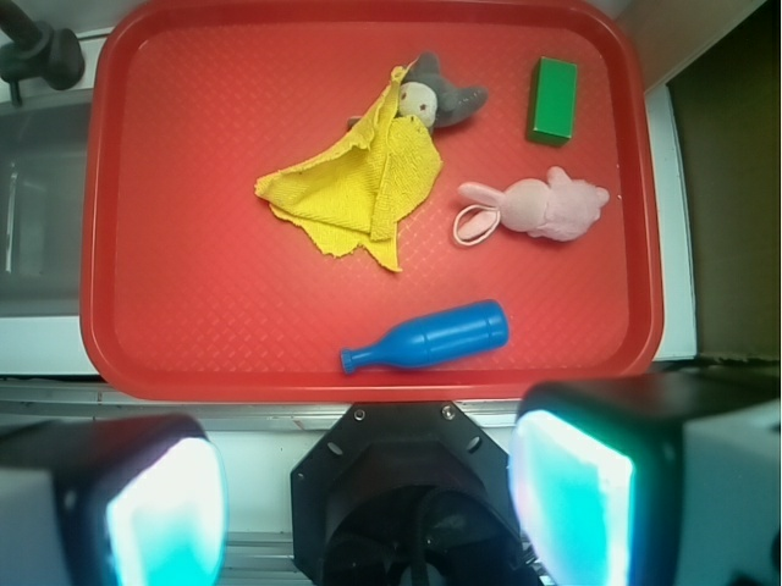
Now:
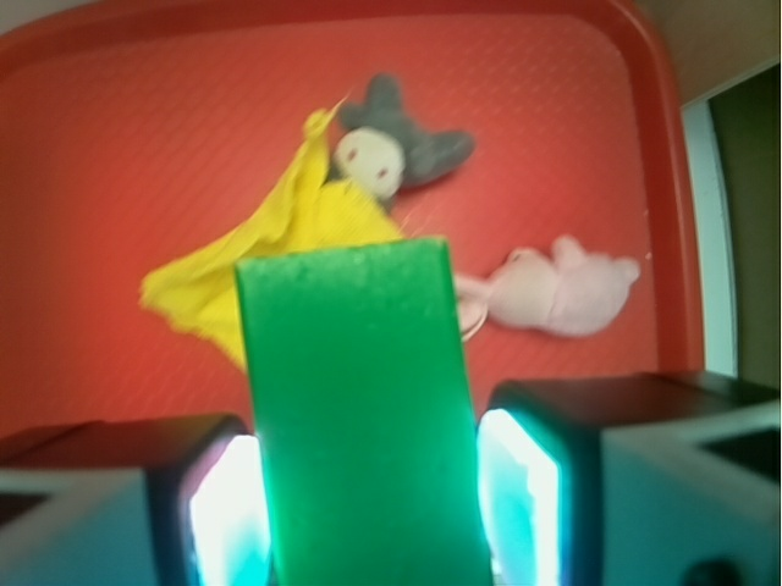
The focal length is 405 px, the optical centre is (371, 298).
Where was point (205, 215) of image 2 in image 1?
[305, 143]
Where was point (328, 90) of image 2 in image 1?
[395, 67]
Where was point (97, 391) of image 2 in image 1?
[211, 261]
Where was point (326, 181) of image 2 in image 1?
[397, 114]
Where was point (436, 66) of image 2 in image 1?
[471, 56]
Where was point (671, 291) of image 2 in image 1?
[636, 220]
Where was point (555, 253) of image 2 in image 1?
[548, 176]
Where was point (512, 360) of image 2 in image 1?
[517, 261]
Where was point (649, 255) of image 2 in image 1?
[620, 196]
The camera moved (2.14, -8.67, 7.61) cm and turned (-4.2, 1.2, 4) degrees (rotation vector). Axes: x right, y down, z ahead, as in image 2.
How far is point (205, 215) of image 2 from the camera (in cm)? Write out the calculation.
Match in image 1: (305, 143)
Lens distortion: small
Without the rotation = (305, 143) rotated by (4.2, -1.2, -4) degrees = (282, 113)
Parallax in y = 113 - 215 = -102 px
Pixels from centre = 113 - 298 = -185 px
Depth = (focal length * move down - pixels from centre * move ahead) / parallax = (405 * (-8.67) - (-185) * 7.61) / (-102) = (-3511.35 - (-1407.85)) / (-102) = -2103.5 / (-102) = 20.6 cm
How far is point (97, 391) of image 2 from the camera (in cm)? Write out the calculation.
Match in image 1: (211, 261)
Lens distortion: too large to triangulate
Depth ~ 20.1 cm
